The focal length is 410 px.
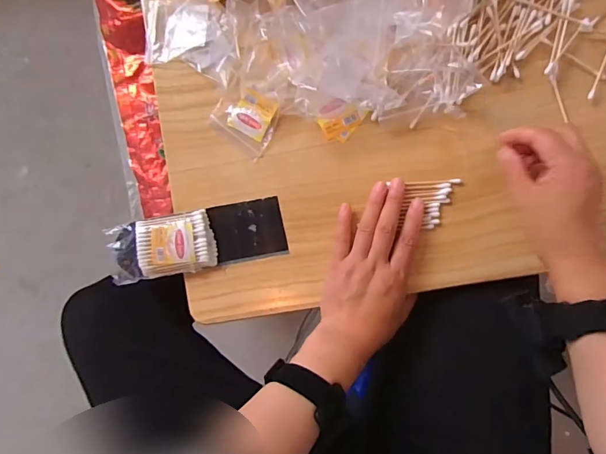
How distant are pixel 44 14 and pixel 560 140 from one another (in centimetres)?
126.4

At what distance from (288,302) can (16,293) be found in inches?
39.91

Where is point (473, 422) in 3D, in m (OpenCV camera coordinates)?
(0.161, 0.185, 0.377)

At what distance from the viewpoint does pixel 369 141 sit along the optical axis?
40.4 centimetres

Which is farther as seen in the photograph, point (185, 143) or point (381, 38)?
point (185, 143)

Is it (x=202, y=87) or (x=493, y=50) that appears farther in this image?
(x=202, y=87)

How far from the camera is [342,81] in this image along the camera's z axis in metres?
0.39

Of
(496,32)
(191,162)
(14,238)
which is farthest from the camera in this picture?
(14,238)

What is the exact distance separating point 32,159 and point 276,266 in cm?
94.5

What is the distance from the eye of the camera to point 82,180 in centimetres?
101.9

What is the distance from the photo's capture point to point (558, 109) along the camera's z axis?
37.2 centimetres

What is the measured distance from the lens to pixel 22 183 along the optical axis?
1.08m

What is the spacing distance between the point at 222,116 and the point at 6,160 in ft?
2.95

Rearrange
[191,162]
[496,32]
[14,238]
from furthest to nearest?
[14,238] → [191,162] → [496,32]

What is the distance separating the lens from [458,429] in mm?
377

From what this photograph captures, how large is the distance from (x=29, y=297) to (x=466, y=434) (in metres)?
1.10

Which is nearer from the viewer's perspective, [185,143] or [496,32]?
[496,32]

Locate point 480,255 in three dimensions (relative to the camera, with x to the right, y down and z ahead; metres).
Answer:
(0.174, 0.028, 0.390)

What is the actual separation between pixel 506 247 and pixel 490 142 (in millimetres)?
103

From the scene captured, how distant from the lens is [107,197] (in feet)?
3.44

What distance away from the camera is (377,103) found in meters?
0.39

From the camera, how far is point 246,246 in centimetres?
42.7

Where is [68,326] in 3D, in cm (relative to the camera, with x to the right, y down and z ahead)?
(-29.5, 12.6, 54.3)
